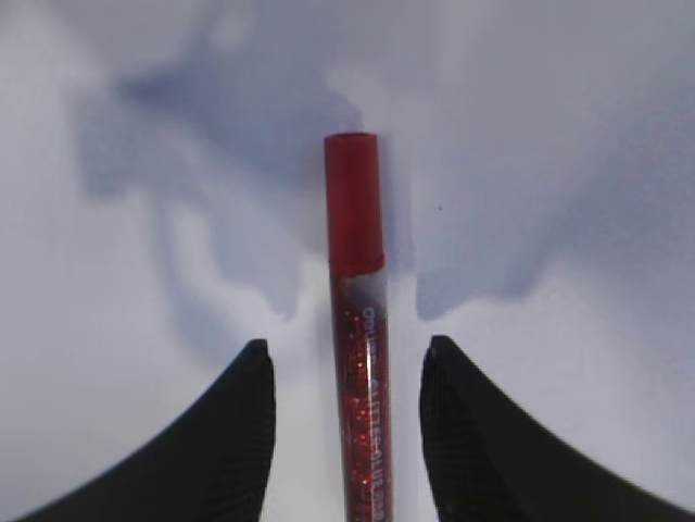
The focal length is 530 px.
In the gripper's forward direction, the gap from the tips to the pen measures 12 mm.
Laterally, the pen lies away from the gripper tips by 3 mm to the right.
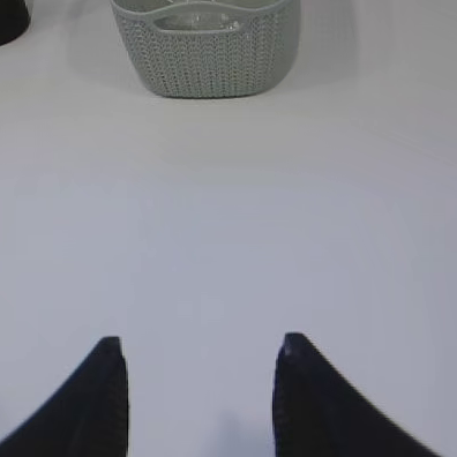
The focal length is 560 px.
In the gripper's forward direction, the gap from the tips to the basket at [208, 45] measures 372 mm.
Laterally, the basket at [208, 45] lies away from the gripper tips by 15 mm to the right.
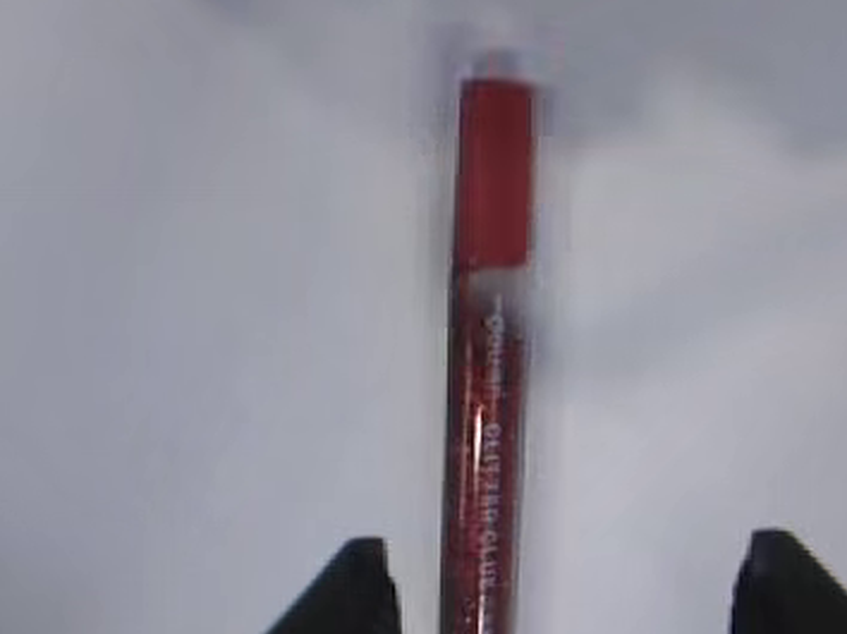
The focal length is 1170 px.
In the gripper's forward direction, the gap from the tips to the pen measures 88 mm.
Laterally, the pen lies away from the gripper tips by 12 mm to the left.
